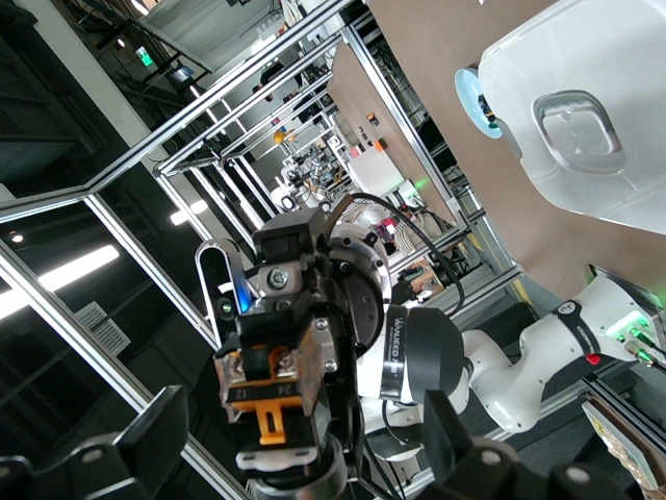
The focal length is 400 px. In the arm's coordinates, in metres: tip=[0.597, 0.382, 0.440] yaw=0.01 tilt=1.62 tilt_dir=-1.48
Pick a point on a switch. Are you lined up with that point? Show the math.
Switch: at (273, 394)
Going straight down, the gripper lands at: (312, 396)
Offset right in the image ~ -0.015 m
Offset up in the image ~ 0.012 m
Image right, in the arm's axes = (cos(yaw), sin(yaw)) = (cos(0.01), sin(0.01)) = (1.000, 0.010)
Image up, in the arm's axes = (-sin(yaw), cos(yaw)) = (-0.010, 1.000)
Move = offset right * image right + offset up * image up = -0.015 * (1.000, 0.010) + 0.012 * (-0.010, 1.000) = (-0.015, 0.012) m
Target = tip + move = (0.597, 0.382) + (-0.015, 0.012) = (0.582, 0.394) m
Distance to move = sqrt((-0.015)**2 + 0.012**2) = 0.019 m
Lined up (within 0.02 m)? 0.019 < 0.02, so yes
